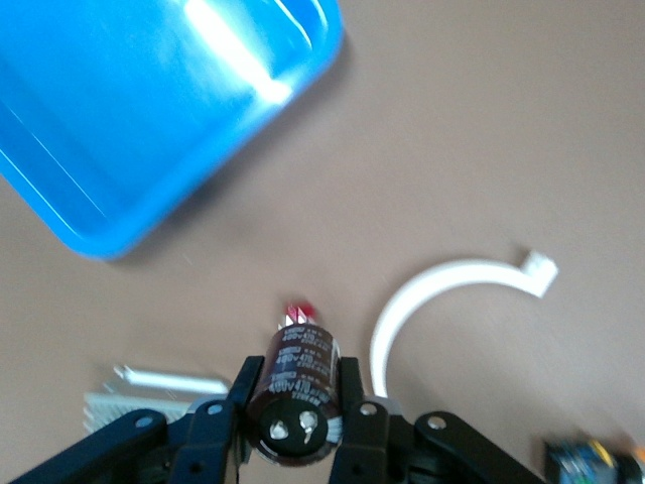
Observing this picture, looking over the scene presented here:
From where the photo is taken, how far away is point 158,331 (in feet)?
1.055

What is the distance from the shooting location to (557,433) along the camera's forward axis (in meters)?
0.315

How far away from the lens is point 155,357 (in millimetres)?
324

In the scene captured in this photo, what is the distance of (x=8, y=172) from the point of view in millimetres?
286

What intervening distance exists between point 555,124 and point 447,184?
0.091 m

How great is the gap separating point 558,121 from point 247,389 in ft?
0.960

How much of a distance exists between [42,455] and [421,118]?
16.78 inches

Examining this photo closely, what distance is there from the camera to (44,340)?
327mm

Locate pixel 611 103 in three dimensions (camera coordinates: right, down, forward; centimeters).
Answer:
(21.2, -10.6, 28.8)

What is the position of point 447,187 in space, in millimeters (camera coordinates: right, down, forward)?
(94, -45, 299)

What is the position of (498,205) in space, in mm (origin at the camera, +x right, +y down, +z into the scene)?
(132, -32, 298)

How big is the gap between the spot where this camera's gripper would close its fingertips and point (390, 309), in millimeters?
145

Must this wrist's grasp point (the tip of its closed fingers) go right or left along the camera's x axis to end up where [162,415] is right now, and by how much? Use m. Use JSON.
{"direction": "left", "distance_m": 0.038}

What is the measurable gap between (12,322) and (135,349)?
0.108 metres

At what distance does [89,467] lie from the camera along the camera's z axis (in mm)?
91

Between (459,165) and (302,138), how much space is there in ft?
0.397

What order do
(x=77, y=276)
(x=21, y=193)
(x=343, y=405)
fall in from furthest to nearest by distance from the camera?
(x=77, y=276), (x=21, y=193), (x=343, y=405)

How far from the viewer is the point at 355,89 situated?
0.965 feet

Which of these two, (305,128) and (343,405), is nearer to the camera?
(343,405)

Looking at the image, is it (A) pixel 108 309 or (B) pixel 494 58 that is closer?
(B) pixel 494 58

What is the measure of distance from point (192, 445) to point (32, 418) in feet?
1.124

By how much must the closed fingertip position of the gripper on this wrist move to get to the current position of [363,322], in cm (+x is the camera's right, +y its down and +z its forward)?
(4.0, -0.2, 14.8)

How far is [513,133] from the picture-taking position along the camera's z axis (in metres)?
0.293

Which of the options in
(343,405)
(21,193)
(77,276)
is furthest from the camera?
(77,276)

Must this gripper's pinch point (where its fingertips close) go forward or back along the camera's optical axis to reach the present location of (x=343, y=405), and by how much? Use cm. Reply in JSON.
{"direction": "back", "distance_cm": 4.1}

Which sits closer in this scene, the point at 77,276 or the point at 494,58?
the point at 494,58

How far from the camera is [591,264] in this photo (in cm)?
30.0
